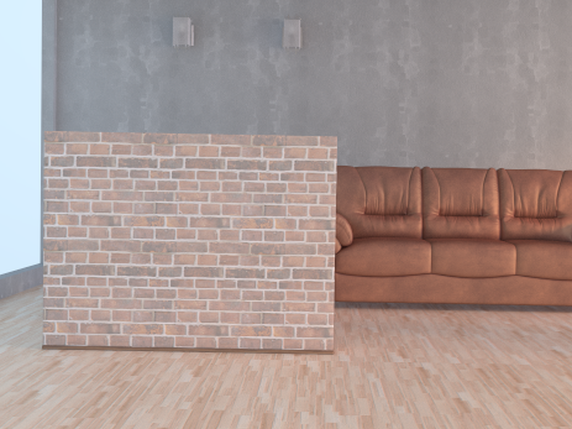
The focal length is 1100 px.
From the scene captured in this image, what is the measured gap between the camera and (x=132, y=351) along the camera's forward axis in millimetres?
5314

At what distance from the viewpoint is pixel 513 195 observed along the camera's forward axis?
25.9 feet

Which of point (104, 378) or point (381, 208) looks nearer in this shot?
point (104, 378)

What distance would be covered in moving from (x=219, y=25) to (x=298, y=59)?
2.29ft

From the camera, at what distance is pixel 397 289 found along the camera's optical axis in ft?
23.6

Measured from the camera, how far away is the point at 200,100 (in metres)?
8.95

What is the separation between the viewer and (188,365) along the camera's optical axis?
4946 millimetres

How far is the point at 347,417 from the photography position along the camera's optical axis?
153 inches

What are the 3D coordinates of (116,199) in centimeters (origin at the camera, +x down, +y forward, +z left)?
(-7, 532, 82)

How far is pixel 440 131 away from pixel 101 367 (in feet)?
15.6

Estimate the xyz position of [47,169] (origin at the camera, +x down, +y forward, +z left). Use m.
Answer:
(-0.21, 5.33, 1.15)

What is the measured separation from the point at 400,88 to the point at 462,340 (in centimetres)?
350

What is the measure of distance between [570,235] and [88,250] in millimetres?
3866

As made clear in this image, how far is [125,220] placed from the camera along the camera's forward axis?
5327 millimetres

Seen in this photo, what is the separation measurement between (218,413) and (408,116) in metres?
5.35

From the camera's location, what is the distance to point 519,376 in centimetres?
477

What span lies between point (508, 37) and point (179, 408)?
5750 millimetres

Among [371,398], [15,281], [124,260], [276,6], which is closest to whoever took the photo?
[371,398]

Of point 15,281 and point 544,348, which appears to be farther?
point 15,281

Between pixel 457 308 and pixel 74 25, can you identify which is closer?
pixel 457 308

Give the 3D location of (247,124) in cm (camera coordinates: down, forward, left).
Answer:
(-73, 895, 31)

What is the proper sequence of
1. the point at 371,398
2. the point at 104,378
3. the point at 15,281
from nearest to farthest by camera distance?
the point at 371,398 → the point at 104,378 → the point at 15,281

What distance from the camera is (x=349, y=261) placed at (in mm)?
7192
